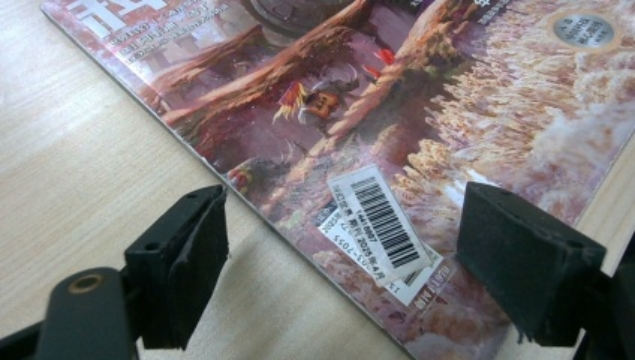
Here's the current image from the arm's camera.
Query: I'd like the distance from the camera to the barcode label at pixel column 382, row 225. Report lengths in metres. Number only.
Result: 0.109
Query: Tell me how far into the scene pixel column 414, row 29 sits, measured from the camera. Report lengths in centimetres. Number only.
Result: 15.7
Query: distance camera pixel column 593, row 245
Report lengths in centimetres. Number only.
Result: 6.0
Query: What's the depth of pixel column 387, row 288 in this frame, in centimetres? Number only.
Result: 10.0
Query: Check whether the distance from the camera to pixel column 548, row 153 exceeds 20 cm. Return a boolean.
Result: false
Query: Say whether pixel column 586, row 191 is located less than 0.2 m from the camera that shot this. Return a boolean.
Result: true
